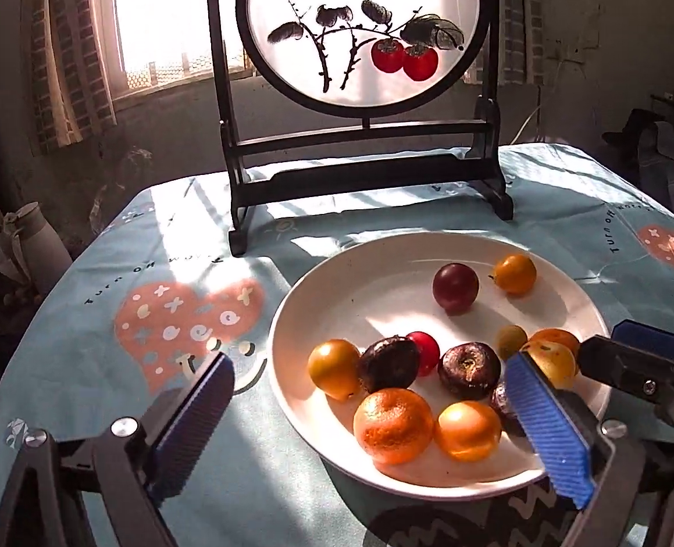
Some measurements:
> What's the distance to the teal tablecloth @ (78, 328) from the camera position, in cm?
29.8 centimetres
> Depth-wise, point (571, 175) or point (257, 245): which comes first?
point (257, 245)
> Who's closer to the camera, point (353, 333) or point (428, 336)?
point (428, 336)
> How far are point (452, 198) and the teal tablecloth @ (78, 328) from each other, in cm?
48.6 centimetres
